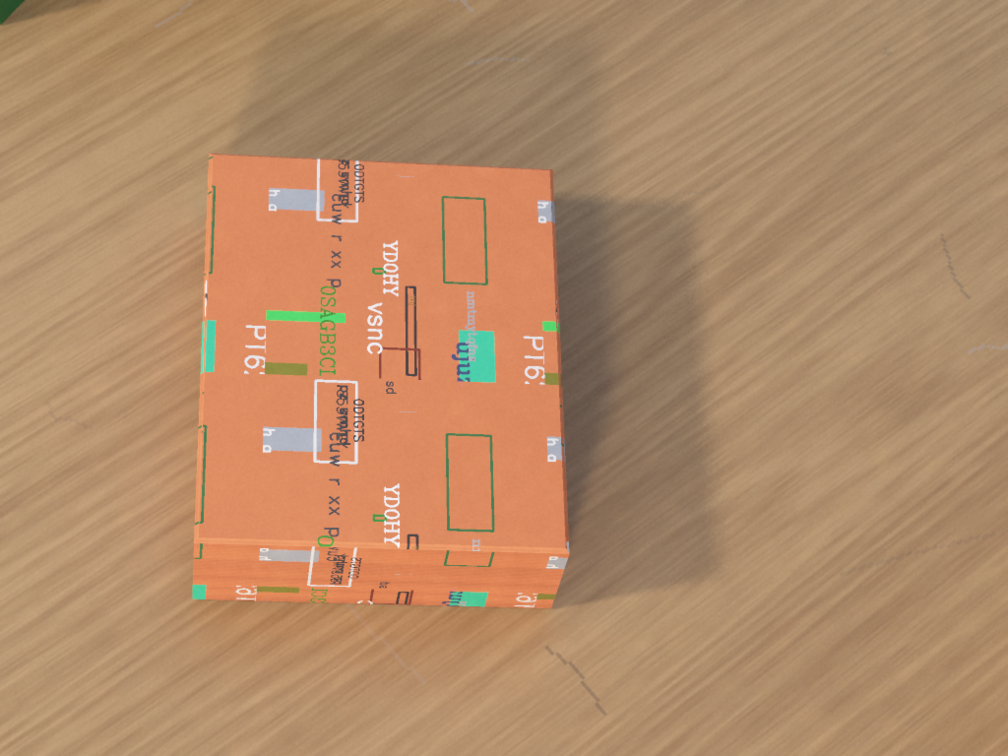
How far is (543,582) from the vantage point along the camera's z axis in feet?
1.565

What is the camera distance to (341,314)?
1.591ft

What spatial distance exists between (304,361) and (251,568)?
4.1 centimetres

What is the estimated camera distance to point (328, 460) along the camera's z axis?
46.9 centimetres

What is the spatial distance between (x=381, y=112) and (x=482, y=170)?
46 mm

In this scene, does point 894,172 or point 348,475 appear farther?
point 894,172

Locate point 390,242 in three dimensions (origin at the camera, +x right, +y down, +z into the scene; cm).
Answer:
(-2.3, -2.7, 49.4)

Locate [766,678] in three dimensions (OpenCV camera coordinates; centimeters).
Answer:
(5.1, 5.9, 48.7)

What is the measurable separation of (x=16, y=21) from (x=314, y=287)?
10.7 cm

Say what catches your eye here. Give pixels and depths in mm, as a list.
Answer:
- box [380,385]: 478 mm

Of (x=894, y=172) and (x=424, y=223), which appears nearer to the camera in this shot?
(x=424, y=223)

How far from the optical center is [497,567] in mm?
471

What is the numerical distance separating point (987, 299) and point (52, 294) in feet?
0.654

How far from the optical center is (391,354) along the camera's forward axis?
18.97 inches

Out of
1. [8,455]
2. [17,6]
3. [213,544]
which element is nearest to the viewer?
[213,544]

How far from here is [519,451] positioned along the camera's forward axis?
1.558 feet

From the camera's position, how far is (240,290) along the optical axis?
0.485 meters

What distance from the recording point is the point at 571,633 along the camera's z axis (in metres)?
0.487
